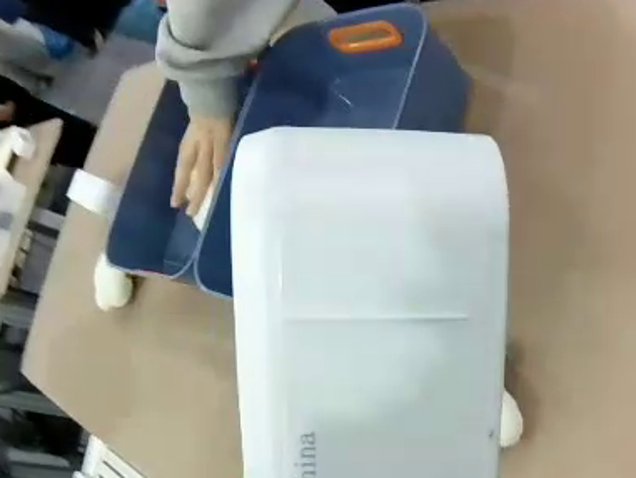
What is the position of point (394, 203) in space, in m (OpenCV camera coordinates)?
(0.013, -0.006, 0.103)

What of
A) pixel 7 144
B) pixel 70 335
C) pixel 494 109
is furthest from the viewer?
pixel 7 144

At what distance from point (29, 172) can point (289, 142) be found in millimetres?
1934

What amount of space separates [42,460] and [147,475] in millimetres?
1855

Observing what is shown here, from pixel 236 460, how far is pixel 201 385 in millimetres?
105

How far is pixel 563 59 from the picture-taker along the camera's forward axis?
0.48m

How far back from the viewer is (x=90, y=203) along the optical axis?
33.12 inches

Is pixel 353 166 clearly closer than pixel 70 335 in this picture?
Yes

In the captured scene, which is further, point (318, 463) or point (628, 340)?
point (628, 340)

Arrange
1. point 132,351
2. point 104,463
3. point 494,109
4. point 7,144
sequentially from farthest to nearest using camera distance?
1. point 7,144
2. point 104,463
3. point 132,351
4. point 494,109

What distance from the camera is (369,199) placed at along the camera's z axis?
0.338 ft

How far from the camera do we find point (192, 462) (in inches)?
24.24

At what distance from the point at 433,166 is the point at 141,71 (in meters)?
1.06

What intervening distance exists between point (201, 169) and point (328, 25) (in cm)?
20.9

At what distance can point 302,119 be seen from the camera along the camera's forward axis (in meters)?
0.64

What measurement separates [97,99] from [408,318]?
3.80 metres

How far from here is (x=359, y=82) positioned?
2.059 feet

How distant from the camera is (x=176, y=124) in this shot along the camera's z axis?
756mm

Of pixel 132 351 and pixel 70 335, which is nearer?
pixel 132 351

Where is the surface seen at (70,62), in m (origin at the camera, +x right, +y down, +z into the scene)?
(-1.863, -1.364, 4.210)

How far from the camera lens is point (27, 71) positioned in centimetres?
404.7

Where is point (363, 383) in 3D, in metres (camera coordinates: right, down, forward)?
(0.008, 0.025, 0.104)

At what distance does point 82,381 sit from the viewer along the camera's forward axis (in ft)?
2.73
